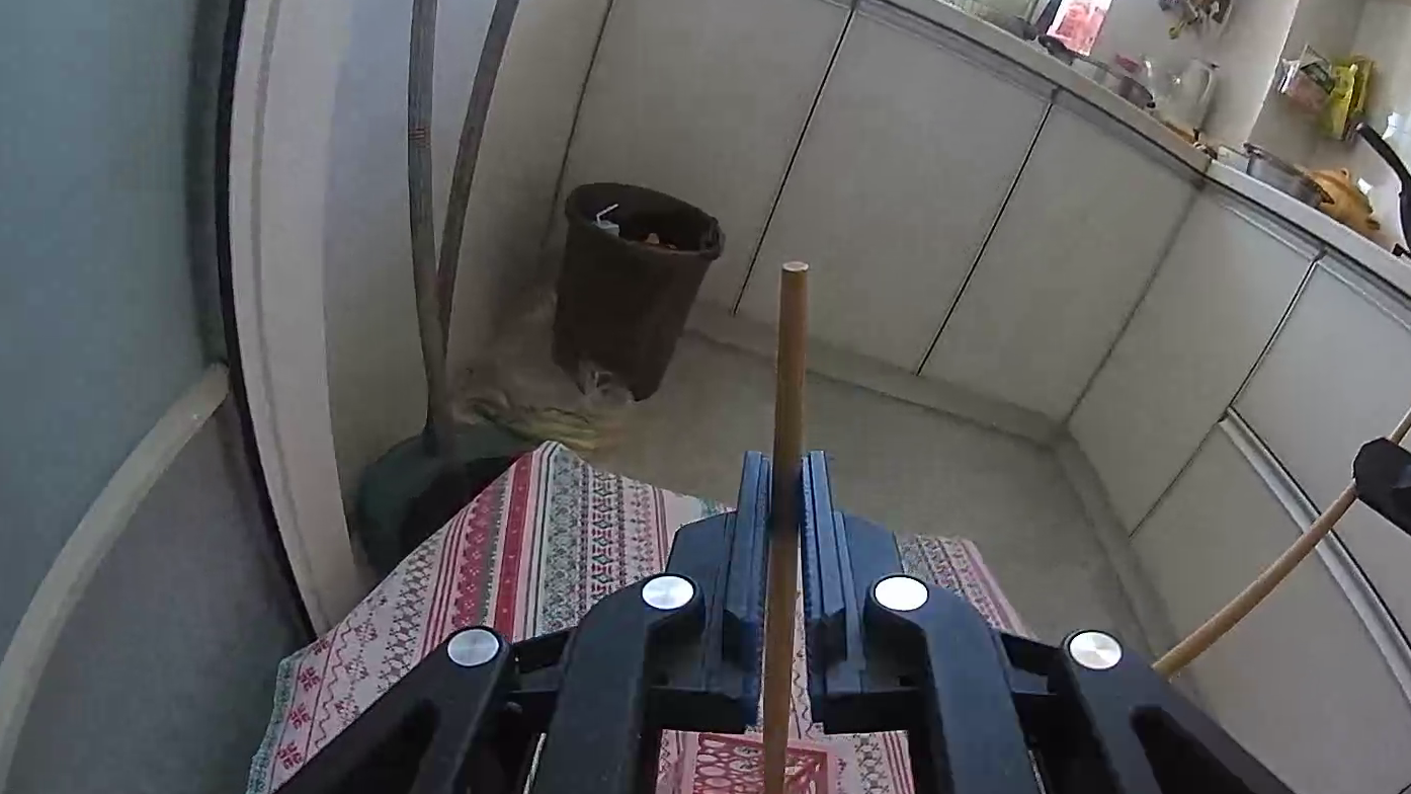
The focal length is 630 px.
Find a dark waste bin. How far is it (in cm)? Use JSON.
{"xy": [628, 285], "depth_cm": 87.9}
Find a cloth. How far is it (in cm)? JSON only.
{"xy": [561, 532], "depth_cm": 43.5}
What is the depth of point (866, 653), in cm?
7.2
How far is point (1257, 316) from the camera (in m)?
0.855
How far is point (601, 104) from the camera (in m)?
1.029
